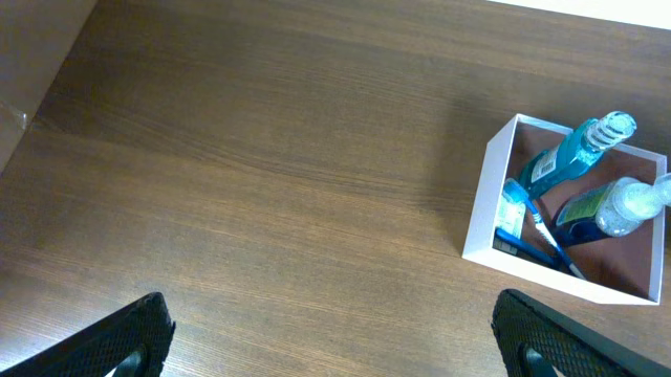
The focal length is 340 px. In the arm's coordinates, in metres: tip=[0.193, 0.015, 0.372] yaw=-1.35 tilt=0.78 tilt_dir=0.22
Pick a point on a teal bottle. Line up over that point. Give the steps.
Teal bottle: pixel (562, 162)
Where the gripper would land: (335, 304)
Error right in the image ≈ 0.272 m
Error up in the image ≈ 0.165 m
Image right, in the arm's axes = (cos(yaw), sin(yaw)) = (cos(-1.35), sin(-1.35)) = (0.219, -0.976)
Image up, in the arm's axes = (-sin(yaw), cos(yaw)) = (0.976, 0.219)
Move = error right × image right + error up × image up = 0.272 × (0.219, -0.976) + 0.165 × (0.976, 0.219) = (0.221, -0.229) m
Goal = tip + move = (0.193, 0.015) + (0.221, -0.229) = (0.414, -0.214) m
Distance to move = √(0.221² + (-0.229)²) = 0.318 m
Lined up to begin with (within 0.02 m)? 0.318 ≥ 0.02, so no
